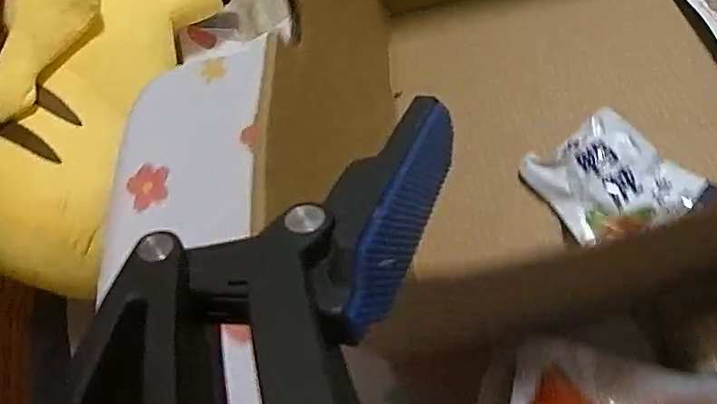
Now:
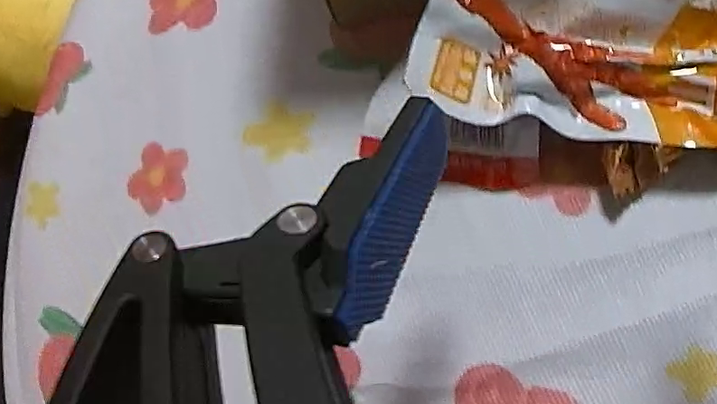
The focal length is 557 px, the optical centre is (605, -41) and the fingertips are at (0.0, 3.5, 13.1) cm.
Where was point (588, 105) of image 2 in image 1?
out of view
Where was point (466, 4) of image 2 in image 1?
out of view
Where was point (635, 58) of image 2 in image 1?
out of view
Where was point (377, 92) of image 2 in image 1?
out of view
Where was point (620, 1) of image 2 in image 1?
[699, 387]
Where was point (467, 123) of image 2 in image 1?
out of view
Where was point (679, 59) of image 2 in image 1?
out of view
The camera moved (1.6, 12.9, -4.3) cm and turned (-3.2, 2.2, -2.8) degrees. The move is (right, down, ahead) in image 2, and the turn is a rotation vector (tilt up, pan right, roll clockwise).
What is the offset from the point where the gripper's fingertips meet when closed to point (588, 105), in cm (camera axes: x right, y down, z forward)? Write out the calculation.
Match in image 1: out of view, so can't triangulate
Depth by eye ≈ 18.6 cm
Right of the camera = (x − centre x) × depth / focal length = (588 − 605) × 18.6 / 557 = -0.6 cm
Down from the camera = (y − centre y) × depth / focal length = (105 − (-41)) × 18.6 / 557 = 4.9 cm
From the fingertips = (right, down, depth) − fingertips = (-0.6, 4.9, 18.6) − (0.0, 3.5, 13.1) = (-0.6, 1.4, 5.5) cm
Is that point where the fingertips would close? no
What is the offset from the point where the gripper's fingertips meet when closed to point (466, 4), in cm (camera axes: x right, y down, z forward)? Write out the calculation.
Match in image 1: out of view, so can't triangulate
Depth by eye ≈ 19.2 cm
Right of the camera = (x − centre x) × depth / focal length = (466 − 605) × 19.2 / 557 = -4.8 cm
Down from the camera = (y − centre y) × depth / focal length = (4 − (-41)) × 19.2 / 557 = 1.6 cm
From the fingertips = (right, down, depth) − fingertips = (-4.8, 1.6, 19.2) − (0.0, 3.5, 13.1) = (-4.8, -1.9, 6.1) cm
Is that point where the fingertips would close? no
